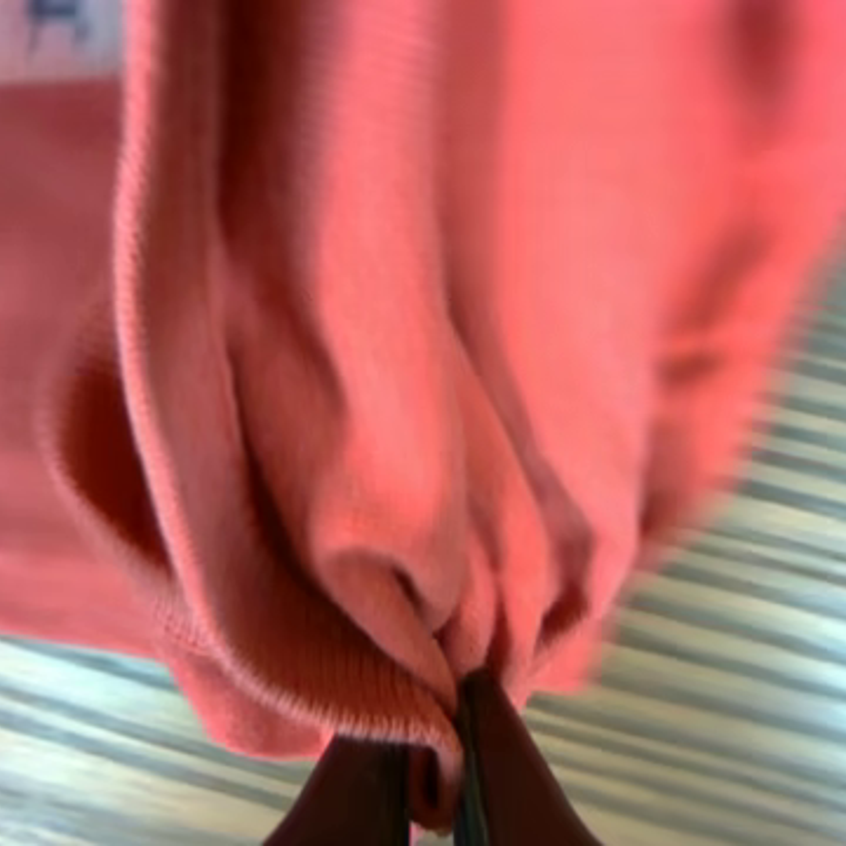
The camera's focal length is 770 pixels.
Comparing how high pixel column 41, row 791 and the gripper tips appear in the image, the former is lower.
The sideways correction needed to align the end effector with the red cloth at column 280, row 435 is 26 millimeters left.
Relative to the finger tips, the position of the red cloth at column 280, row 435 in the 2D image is higher.
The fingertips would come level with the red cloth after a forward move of 38 millimeters.
